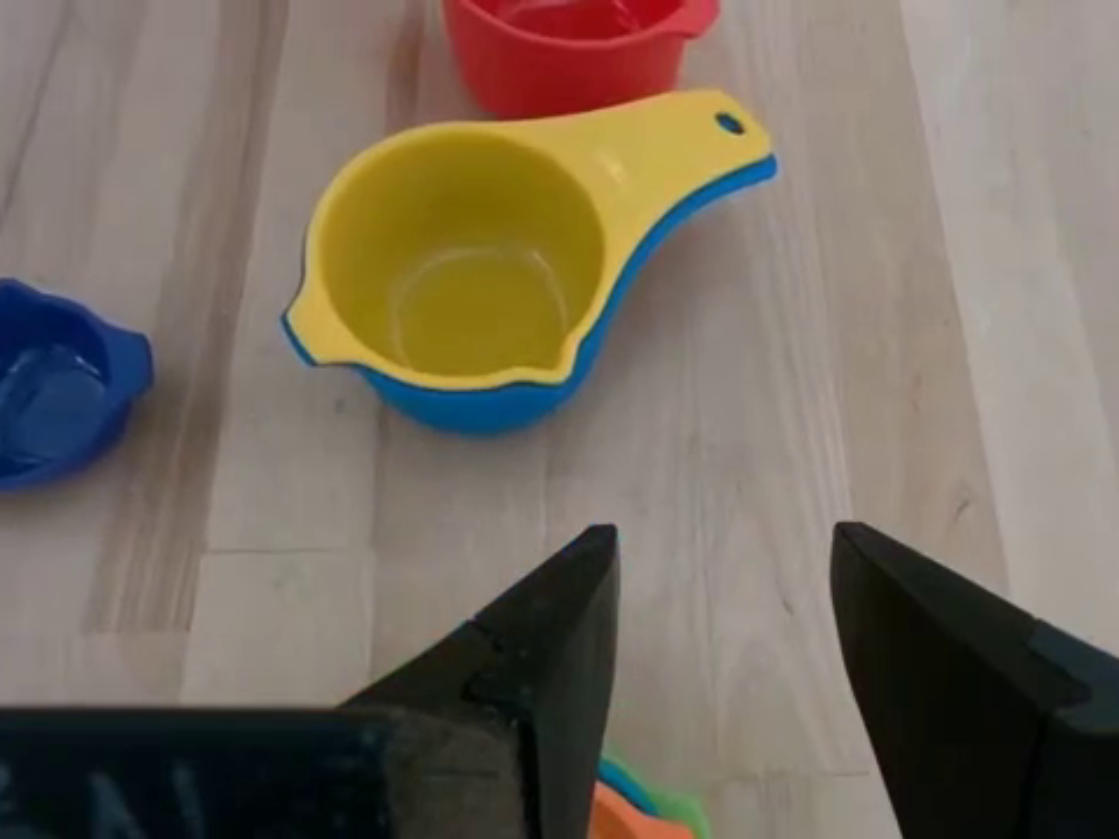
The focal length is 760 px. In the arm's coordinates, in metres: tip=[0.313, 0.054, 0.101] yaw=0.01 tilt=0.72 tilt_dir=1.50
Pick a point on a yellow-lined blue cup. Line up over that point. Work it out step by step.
Yellow-lined blue cup: pixel (493, 222)
Spot straight below the gripper: (662, 627)
Gap right in the image ≈ -0.053 m
Gap up in the image ≈ 0.114 m
Image right, in the arm's axes = (cos(yaw), sin(yaw)) = (cos(0.01), sin(0.01)) = (1.000, 0.010)
Image up, in the arm's axes = (-sin(yaw), cos(yaw)) = (-0.010, 1.000)
Move = gap right × image right + gap up × image up = -0.053 × (1.000, 0.010) + 0.114 × (-0.010, 1.000) = (-0.054, 0.113) m
New position = tip + move = (0.313, 0.054) + (-0.054, 0.113) = (0.259, 0.167) m
Length of the move = √((-0.054)² + 0.113²) = 0.125 m
Lined up already (within 0.02 m)? 0.125 ≥ 0.02, so no
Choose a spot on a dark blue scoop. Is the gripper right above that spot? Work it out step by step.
Dark blue scoop: pixel (26, 376)
Spot straight below the gripper: (662, 627)
Gap right in the image ≈ -0.176 m
Gap up in the image ≈ 0.063 m
Image right, in the arm's axes = (cos(yaw), sin(yaw)) = (cos(0.01), sin(0.01)) = (1.000, 0.010)
Image up, in the arm's axes = (-sin(yaw), cos(yaw)) = (-0.010, 1.000)
Move = gap right × image right + gap up × image up = -0.176 × (1.000, 0.010) + 0.063 × (-0.010, 1.000) = (-0.177, 0.061) m
New position = tip + move = (0.313, 0.054) + (-0.177, 0.061) = (0.136, 0.115) m
Length of the move = √((-0.177)² + 0.061²) = 0.187 m
Lined up (within 0.02 m)? 0.187 ≥ 0.02, so no
